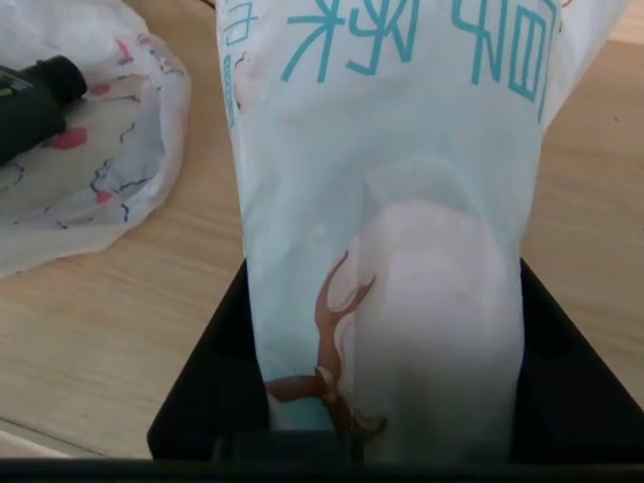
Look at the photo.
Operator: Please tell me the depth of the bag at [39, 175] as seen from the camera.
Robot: 264 millimeters
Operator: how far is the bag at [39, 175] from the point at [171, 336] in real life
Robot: 151 millimeters
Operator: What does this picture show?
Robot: A black gripper is at a pale blue and white plastic package with a brown branch design, above a wooden surface with a dark bottle and a patterned plastic bag to the left.
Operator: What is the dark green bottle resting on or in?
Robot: It is on or in a whitish plastic bag with pink and blue marks.
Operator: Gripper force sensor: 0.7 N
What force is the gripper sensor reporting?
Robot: 0.7 N
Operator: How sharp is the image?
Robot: Slightly soft and blurry
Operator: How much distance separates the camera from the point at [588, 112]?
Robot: 303 millimeters
